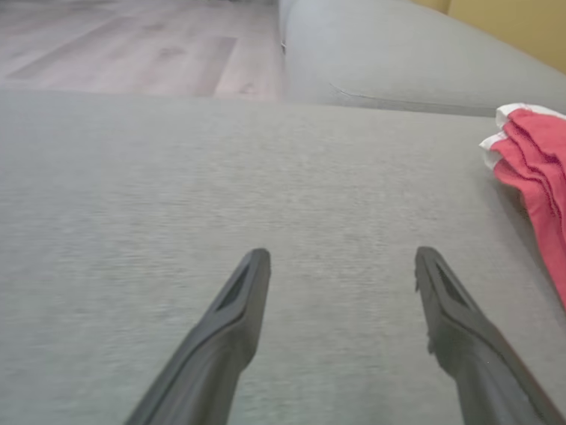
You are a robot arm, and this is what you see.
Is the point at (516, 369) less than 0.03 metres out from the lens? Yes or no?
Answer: no
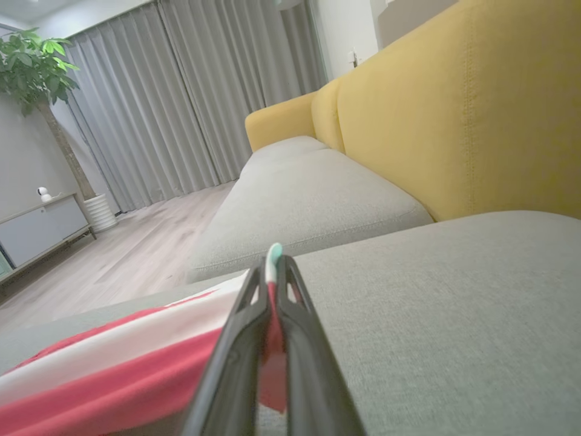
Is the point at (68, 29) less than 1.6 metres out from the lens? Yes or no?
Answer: no
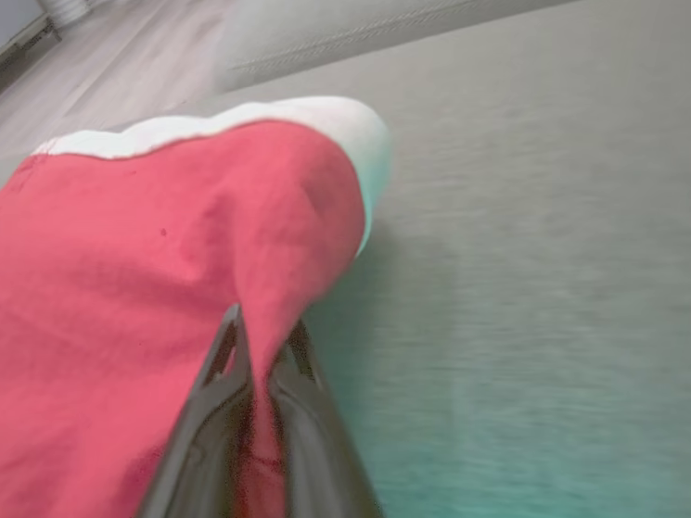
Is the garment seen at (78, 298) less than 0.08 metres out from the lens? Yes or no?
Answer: no
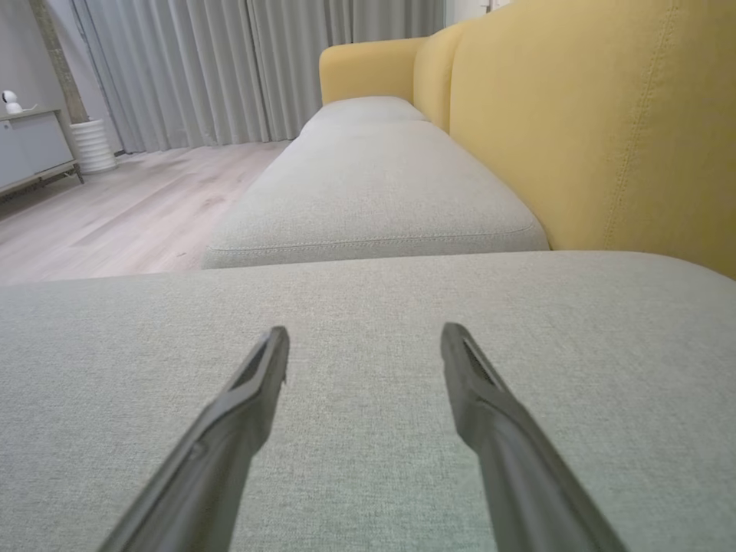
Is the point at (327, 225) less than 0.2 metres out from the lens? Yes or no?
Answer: no
